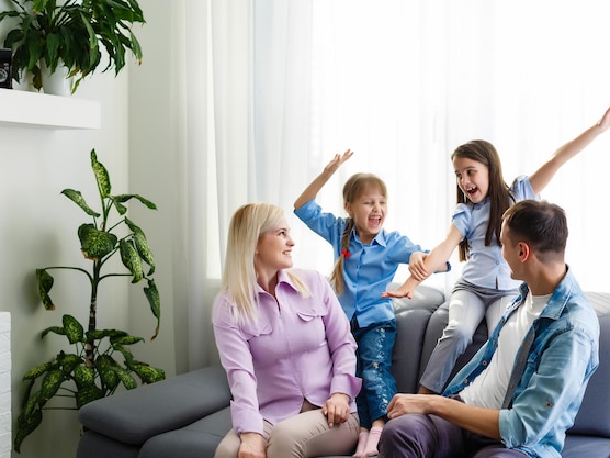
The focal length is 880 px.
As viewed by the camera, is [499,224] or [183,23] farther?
[183,23]

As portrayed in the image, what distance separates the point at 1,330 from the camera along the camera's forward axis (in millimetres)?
3208

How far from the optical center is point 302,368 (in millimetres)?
2811

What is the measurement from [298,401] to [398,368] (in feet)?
1.75

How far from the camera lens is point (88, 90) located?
3978mm

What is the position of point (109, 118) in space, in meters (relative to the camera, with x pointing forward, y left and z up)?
(4.15, 0.92, 0.52)

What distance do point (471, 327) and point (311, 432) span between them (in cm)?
71

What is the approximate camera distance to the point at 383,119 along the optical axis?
12.0 feet

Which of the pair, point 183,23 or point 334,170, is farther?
point 183,23

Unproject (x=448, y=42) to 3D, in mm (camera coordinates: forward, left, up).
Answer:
(3426, -560, 730)

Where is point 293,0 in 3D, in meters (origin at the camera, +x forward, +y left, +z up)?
(3.74, 0.05, 0.97)

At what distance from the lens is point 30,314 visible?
3.70 m

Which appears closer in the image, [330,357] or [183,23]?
[330,357]

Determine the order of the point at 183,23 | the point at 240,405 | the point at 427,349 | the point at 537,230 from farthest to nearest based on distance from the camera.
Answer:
the point at 183,23 > the point at 427,349 > the point at 240,405 > the point at 537,230

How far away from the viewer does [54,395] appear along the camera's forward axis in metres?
3.80

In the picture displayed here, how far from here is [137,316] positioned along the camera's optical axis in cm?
430

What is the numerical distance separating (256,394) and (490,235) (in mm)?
971

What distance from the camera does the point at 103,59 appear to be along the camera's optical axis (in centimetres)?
413

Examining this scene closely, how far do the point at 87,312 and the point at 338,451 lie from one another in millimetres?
1736

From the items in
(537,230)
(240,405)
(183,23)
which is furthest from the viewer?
(183,23)

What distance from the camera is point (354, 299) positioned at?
10.7 ft

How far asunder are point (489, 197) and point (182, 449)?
1.35 metres

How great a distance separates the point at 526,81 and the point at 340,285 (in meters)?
1.04
